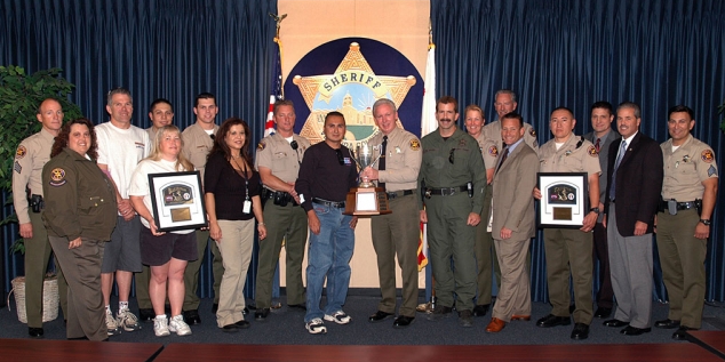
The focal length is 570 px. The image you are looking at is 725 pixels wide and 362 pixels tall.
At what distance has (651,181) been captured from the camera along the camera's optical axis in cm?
429

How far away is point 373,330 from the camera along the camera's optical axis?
4556 mm

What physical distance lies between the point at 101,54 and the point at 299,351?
500 centimetres

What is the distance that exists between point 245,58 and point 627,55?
3.83 m

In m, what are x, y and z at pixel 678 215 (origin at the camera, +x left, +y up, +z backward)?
(-2.47, -0.27, -4.45)

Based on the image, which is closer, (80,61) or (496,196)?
(496,196)

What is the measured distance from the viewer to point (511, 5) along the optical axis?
570 cm

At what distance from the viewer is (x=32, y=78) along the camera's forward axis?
481 cm

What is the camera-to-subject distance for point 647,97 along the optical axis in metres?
5.67

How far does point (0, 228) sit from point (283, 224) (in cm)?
266

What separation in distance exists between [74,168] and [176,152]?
69 centimetres

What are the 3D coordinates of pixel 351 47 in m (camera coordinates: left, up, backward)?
(0.11, 1.38, -5.87)

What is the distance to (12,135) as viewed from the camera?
181 inches

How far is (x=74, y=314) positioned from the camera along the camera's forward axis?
155 inches

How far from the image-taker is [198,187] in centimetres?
417

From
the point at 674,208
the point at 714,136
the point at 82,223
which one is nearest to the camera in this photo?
the point at 82,223

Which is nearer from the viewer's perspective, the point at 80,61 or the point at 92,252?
the point at 92,252

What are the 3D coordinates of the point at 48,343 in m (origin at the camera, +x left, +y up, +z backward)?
(1.01, -0.52, -1.84)

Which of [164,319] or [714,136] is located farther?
[714,136]

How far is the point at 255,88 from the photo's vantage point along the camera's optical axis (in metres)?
5.81

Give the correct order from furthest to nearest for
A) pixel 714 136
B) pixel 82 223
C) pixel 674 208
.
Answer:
1. pixel 714 136
2. pixel 674 208
3. pixel 82 223

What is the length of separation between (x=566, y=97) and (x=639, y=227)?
5.99 ft

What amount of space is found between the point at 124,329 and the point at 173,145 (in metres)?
1.62
